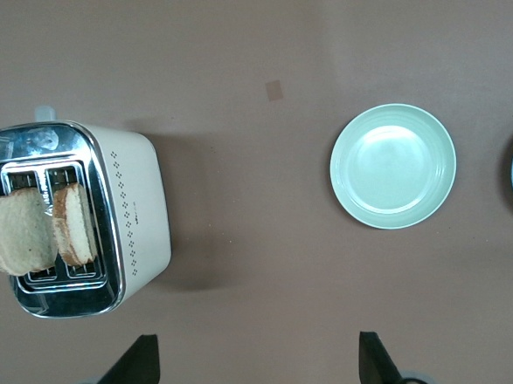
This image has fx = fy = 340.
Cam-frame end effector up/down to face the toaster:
up
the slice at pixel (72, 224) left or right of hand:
left
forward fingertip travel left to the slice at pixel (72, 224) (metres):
0.225
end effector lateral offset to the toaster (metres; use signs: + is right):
-0.270
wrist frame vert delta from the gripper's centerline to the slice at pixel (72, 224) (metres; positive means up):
0.029
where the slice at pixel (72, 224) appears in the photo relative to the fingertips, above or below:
above
